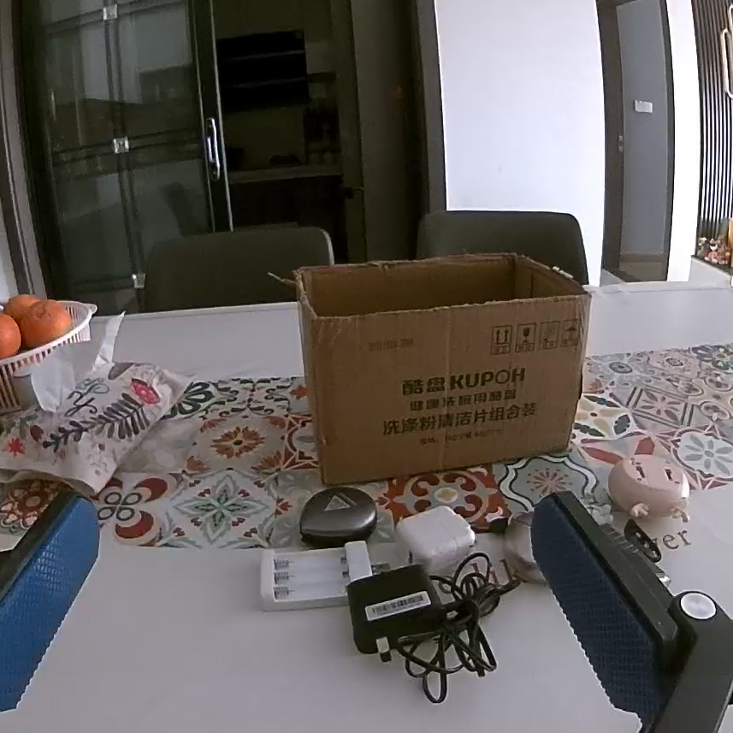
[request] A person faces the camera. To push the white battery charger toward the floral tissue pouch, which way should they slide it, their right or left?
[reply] right
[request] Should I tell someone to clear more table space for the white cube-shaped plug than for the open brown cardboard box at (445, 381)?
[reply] no
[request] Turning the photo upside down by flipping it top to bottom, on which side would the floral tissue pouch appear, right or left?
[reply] left
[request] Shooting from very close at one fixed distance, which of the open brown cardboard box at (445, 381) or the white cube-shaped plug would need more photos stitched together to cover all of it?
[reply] the open brown cardboard box
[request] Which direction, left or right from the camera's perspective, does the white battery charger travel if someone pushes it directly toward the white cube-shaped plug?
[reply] right
